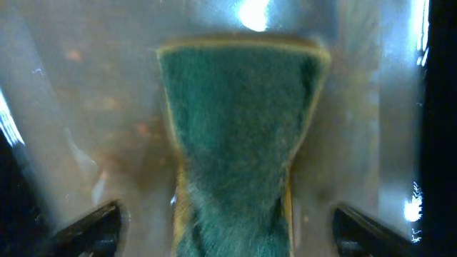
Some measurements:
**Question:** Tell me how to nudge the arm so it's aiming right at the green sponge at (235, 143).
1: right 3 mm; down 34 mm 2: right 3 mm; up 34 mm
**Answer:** 2

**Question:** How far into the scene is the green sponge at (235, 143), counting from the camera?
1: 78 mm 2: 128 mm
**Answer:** 1

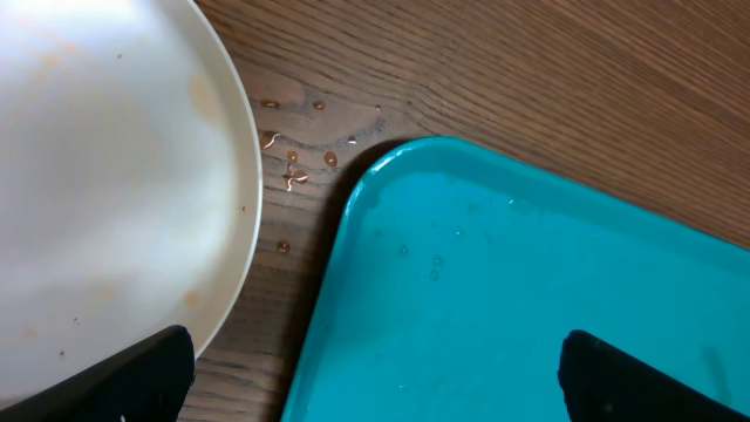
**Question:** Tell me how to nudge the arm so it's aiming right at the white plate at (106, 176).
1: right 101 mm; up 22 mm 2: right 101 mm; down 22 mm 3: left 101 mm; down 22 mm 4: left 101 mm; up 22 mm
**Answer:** 4

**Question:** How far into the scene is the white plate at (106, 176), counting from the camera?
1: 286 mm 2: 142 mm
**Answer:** 2

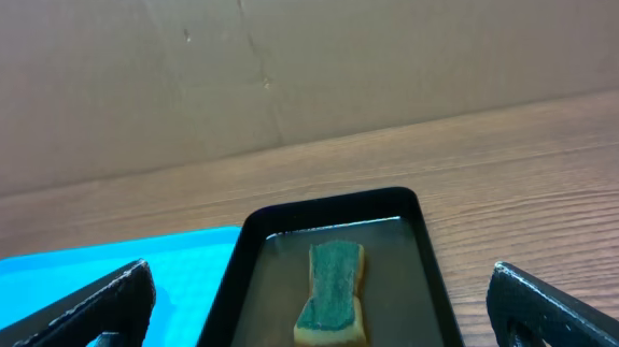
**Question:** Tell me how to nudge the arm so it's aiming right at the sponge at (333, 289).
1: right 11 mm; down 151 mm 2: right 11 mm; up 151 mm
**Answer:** 1

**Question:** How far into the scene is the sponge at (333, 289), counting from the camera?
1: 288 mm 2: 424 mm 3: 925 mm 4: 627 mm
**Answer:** 1

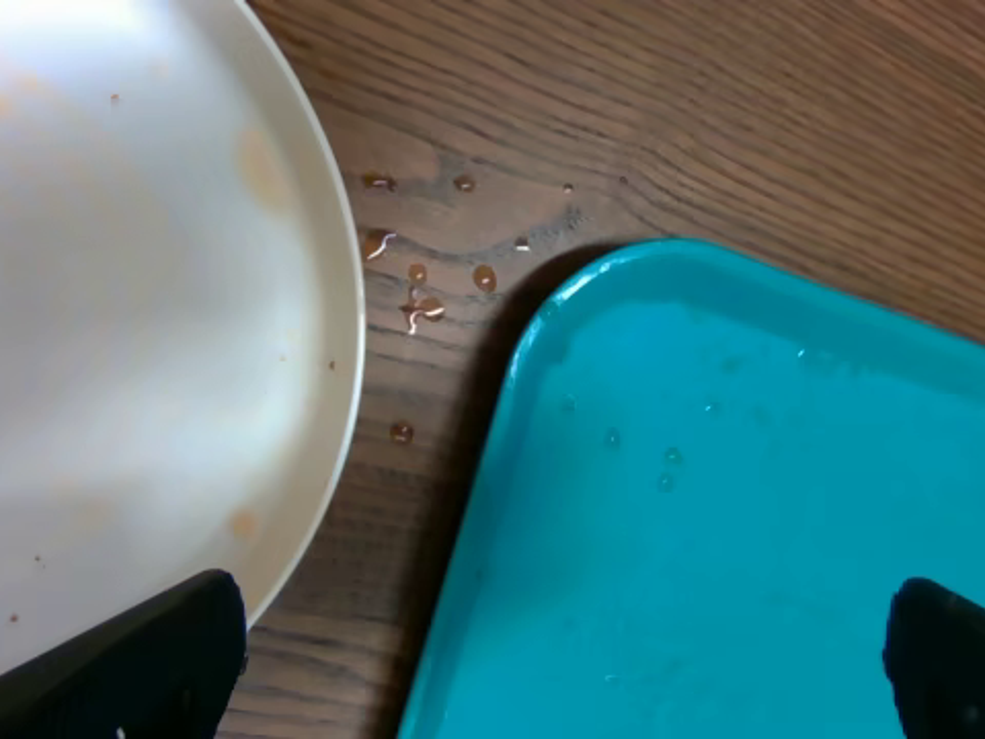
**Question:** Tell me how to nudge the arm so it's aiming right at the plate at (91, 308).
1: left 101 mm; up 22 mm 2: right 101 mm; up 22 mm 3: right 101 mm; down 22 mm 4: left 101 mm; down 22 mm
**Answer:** 1

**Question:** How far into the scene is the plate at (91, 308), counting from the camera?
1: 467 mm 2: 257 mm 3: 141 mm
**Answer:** 3

